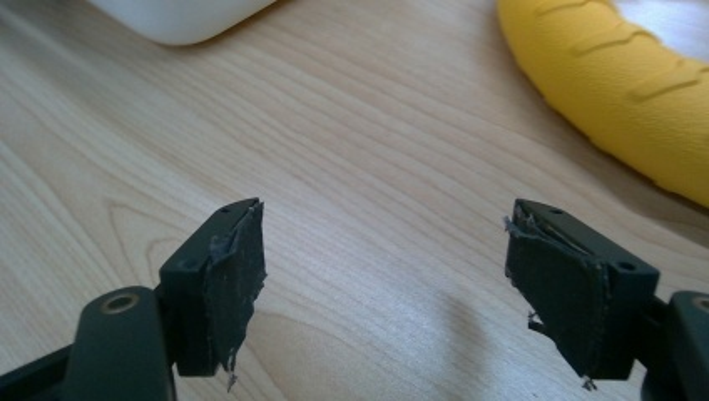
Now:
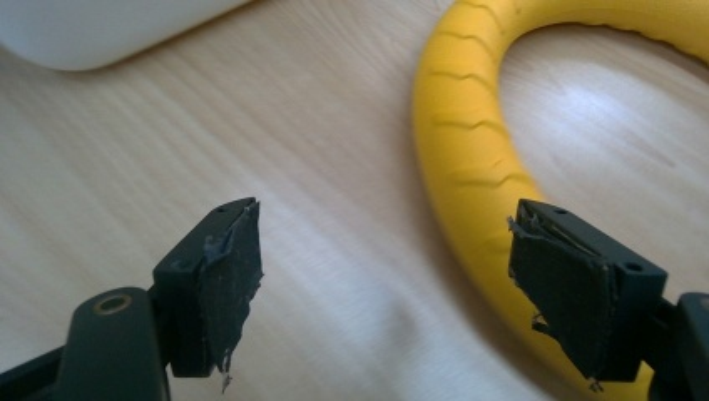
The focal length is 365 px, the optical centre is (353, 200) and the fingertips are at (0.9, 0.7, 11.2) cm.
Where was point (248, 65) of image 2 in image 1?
[333, 23]
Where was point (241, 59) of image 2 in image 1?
[326, 19]
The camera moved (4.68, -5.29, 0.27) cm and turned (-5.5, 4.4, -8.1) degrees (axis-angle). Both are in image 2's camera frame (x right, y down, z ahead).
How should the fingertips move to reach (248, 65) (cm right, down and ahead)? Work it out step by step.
In image 1: (333, 23)
Lens distortion: small
Without the rotation = (333, 23) rotated by (5.5, -4.4, 8.1) degrees = (332, -27)
Parallax in y = -27 - 65 = -92 px
Pixels from centre = -27 - 200 = -227 px
Depth = (focal length · move down - pixels from centre · move ahead) / parallax = (365 · (-5.29) - (-227) · 0.27) / (-92) = (-1930.85 - (-61.29)) / (-92) = -1869.56 / (-92) = 20.3 cm
Right of the camera = (x - centre x) · depth / focal length = (248 - 353) · 20.3 / 365 = -5.8 cm
Down from the camera = (y - centre y) · depth / focal length = (65 - 200) · 20.3 / 365 = -7.5 cm
From the fingertips = (right, down, depth) - fingertips = (-5.8, -7.5, 20.3) - (0.9, 0.7, 11.2) = (-6.7, -8.2, 9.1) cm
Between the fingers? no
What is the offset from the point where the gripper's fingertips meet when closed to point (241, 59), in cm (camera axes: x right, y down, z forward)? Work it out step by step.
In image 1: (326, 19)
Lens distortion: small
Without the rotation = (326, 19) rotated by (5.5, -4.4, 8.1) degrees = (325, -32)
Parallax in y = -32 - 59 = -91 px
Pixels from centre = -32 - 200 = -232 px
Depth = (focal length · move down - pixels from centre · move ahead) / parallax = (365 · (-5.29) - (-232) · 0.27) / (-91) = (-1930.85 - (-62.64)) / (-91) = -1868.21 / (-91) = 20.5 cm
Right of the camera = (x - centre x) · depth / focal length = (241 - 353) · 20.5 / 365 = -6.3 cm
Down from the camera = (y - centre y) · depth / focal length = (59 - 200) · 20.5 / 365 = -7.9 cm
From the fingertips = (right, down, depth) - fingertips = (-6.3, -7.9, 20.5) - (0.9, 0.7, 11.2) = (-7.2, -8.6, 9.3) cm
Between the fingers? no
